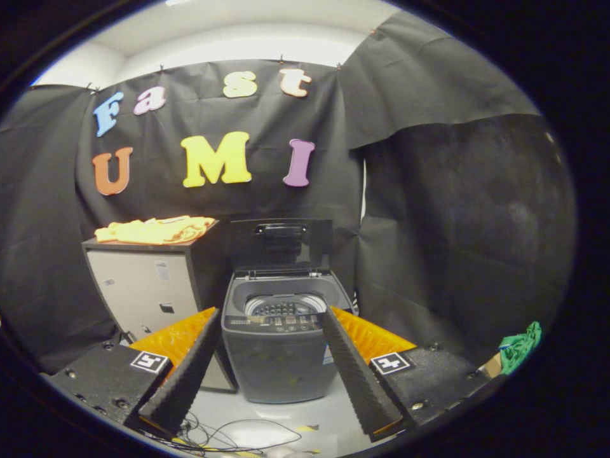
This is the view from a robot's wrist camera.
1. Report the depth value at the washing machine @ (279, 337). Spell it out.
four hundred three millimetres
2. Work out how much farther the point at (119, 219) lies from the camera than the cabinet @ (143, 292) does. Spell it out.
four hundred twelve millimetres
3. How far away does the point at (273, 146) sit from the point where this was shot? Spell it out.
one thousand eleven millimetres
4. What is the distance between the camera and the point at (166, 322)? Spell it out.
four hundred fifty-two millimetres
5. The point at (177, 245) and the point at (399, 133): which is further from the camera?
the point at (399, 133)
